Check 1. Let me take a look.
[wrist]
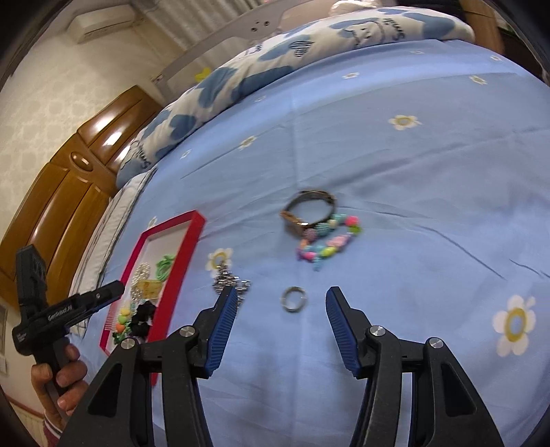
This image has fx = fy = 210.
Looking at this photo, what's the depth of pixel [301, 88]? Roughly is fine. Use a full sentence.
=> Pixel [301, 88] is at a depth of 509 millimetres.
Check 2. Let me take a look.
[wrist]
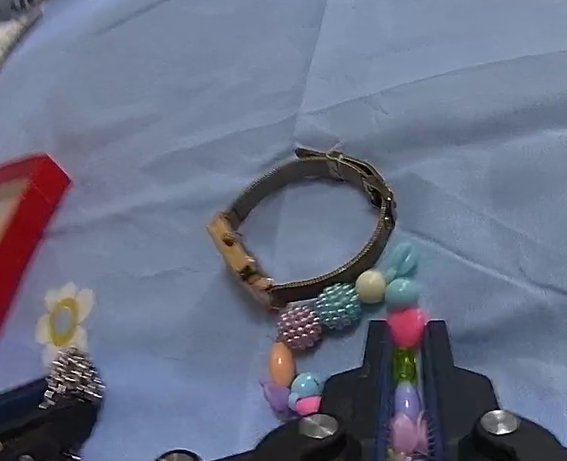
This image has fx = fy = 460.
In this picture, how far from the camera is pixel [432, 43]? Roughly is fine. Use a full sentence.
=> Measured from the camera, pixel [432, 43] is 184 millimetres away.
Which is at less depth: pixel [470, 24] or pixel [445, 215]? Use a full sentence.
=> Of pixel [470, 24] and pixel [445, 215], the camera is closer to pixel [445, 215].
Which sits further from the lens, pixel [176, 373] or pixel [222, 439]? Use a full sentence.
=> Depth comparison of pixel [222, 439] and pixel [176, 373]: the farther is pixel [176, 373].
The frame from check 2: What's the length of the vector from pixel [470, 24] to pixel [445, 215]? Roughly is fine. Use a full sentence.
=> In the real scene, pixel [470, 24] and pixel [445, 215] are separated by 102 millimetres, point to point.
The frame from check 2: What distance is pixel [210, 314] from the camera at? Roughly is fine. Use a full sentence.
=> The range from the camera to pixel [210, 314] is 165 millimetres.
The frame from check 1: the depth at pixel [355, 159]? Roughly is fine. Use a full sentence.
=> The distance from the camera to pixel [355, 159] is 253 millimetres.
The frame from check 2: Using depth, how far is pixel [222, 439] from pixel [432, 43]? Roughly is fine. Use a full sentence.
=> Pixel [432, 43] lies at a distance from pixel [222, 439] of about 176 millimetres.
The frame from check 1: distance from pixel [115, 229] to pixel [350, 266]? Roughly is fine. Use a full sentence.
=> Pixel [350, 266] lies at a distance from pixel [115, 229] of about 804 millimetres.
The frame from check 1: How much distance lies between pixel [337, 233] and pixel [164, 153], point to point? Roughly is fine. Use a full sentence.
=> Measured in 3D, the distance from pixel [337, 233] to pixel [164, 153] is 950 millimetres.
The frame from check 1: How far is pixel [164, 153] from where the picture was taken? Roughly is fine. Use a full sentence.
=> Along the camera's viewing axis, pixel [164, 153] is 837 millimetres out.
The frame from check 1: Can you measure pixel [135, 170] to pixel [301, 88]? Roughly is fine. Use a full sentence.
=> In the real scene, pixel [135, 170] and pixel [301, 88] are separated by 859 millimetres, point to point.
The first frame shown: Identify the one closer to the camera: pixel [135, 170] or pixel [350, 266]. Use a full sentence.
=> Between pixel [350, 266] and pixel [135, 170], the nearer to the camera turns out to be pixel [350, 266].
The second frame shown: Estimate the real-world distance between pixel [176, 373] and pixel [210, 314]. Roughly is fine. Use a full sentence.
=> The real-world distance between pixel [176, 373] and pixel [210, 314] is approximately 25 millimetres.
